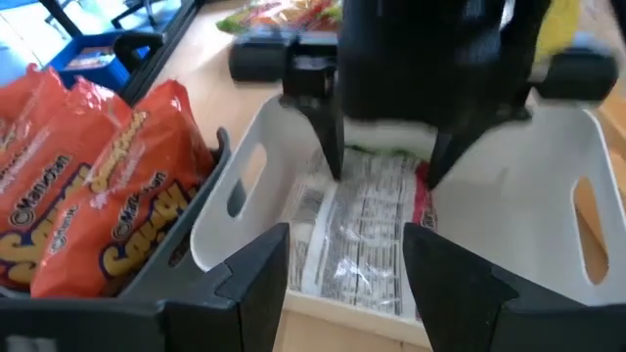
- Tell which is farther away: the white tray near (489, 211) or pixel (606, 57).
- The white tray near (489, 211)
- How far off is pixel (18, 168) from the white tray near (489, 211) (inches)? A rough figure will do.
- 12in
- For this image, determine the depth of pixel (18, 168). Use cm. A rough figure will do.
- 19cm
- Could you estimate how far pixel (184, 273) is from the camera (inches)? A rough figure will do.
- 7in
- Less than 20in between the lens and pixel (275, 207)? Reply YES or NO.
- YES
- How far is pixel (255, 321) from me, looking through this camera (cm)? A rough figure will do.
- 7cm
